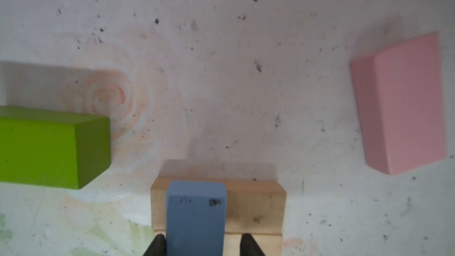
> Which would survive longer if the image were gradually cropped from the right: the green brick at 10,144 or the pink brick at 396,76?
The green brick.
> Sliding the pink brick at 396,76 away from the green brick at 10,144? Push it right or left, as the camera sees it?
Right.
